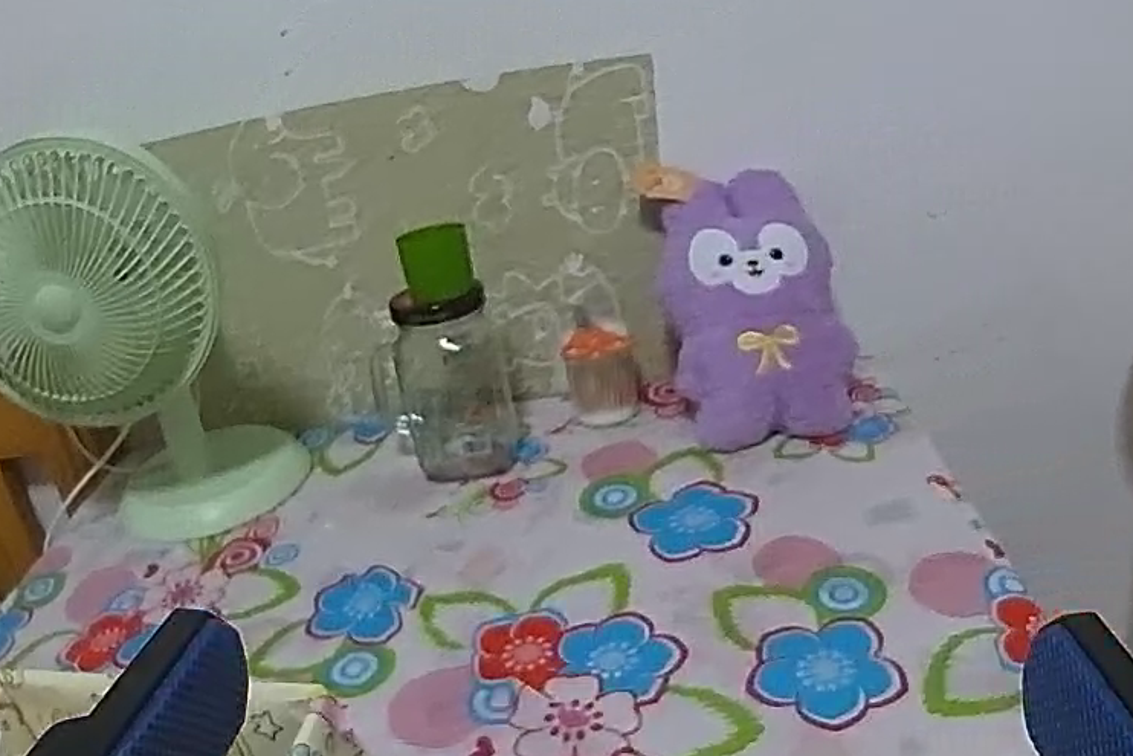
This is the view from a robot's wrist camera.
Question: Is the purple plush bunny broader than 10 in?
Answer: no

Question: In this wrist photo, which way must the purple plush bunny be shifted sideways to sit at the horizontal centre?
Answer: left

